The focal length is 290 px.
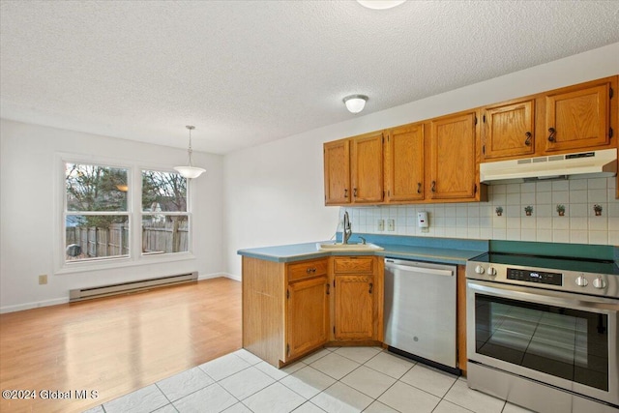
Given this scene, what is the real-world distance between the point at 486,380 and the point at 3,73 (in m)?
4.56

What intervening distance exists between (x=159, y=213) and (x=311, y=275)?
385 cm

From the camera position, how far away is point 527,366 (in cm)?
192

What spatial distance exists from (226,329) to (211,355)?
0.62 metres

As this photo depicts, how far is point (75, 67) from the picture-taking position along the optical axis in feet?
8.03

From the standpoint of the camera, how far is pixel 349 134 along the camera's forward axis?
3844 mm

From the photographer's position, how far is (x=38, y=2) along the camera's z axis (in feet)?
5.59

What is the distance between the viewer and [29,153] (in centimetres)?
402

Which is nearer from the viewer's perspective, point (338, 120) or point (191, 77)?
point (191, 77)

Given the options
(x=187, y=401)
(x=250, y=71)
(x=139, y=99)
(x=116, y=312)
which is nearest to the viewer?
(x=187, y=401)

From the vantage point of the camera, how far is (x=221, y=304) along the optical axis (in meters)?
4.23

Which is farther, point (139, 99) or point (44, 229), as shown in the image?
point (44, 229)

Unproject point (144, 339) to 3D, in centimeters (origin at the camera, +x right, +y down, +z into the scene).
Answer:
(-169, 136, 303)

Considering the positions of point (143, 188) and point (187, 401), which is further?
point (143, 188)

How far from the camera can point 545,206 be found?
2.39m

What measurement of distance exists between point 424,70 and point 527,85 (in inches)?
35.0

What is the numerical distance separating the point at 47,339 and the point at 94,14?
313 cm

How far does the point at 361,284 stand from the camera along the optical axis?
2.73 meters

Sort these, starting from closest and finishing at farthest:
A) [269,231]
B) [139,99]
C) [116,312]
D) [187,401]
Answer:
[187,401] → [139,99] → [116,312] → [269,231]

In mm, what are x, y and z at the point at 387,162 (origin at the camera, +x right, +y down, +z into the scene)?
(793, -444, 3004)

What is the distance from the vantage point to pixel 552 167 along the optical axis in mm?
2021

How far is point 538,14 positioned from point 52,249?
19.3 feet

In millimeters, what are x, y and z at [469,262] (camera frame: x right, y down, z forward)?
(1166, 408, 2146)
